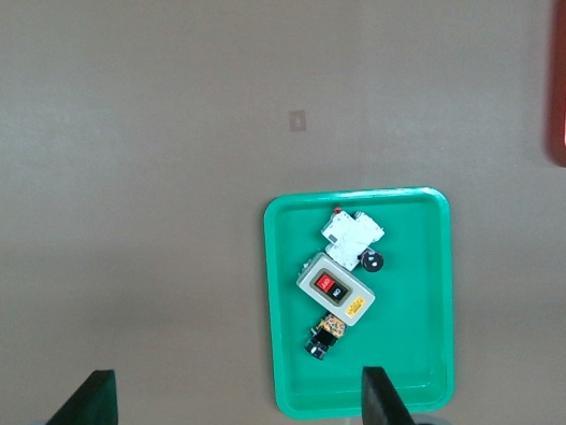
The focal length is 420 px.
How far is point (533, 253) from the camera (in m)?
0.62
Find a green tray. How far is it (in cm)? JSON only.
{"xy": [404, 335], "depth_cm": 62.6}
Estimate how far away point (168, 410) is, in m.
0.64
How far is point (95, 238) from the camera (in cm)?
61.4
